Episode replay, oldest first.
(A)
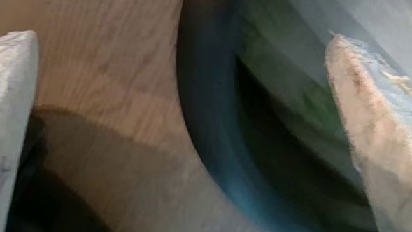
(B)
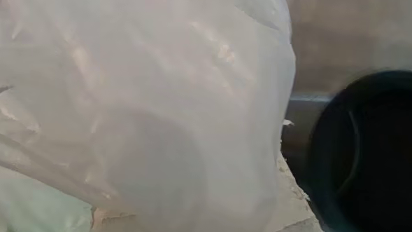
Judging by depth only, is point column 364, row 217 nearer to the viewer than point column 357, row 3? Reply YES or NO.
YES
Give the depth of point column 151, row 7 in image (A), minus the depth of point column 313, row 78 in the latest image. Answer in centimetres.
-36.1 centimeters
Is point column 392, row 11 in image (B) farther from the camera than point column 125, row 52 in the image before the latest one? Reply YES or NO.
YES
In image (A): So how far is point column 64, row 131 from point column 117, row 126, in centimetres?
7.2 centimeters
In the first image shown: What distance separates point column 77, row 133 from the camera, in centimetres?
56.6 centimeters
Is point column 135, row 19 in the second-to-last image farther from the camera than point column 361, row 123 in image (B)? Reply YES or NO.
NO
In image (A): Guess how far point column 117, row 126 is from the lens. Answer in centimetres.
55.6 centimeters
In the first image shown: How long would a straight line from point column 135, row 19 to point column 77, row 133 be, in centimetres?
17.3 centimeters
